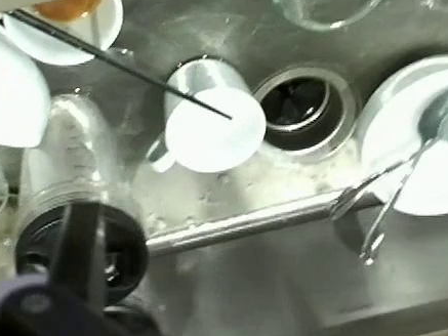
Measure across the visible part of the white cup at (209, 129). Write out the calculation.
Actual span ~ 10.1 cm
Edge pixels: (198, 172), (228, 64)
Span in pixels = sqrt((228 - 198)**2 + (172 - 64)**2) = 112 px
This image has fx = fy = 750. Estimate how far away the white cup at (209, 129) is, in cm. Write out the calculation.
Depth = focal length * actual span / span in pixels = 750 * 10.1 / 112 = 67.6 cm
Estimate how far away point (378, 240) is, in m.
0.748
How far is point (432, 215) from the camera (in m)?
0.775
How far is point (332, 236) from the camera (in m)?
0.779
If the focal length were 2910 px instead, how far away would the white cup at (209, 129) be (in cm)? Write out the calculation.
Depth = focal length * actual span / span in pixels = 2910 * 10.1 / 112 = 262.4 cm
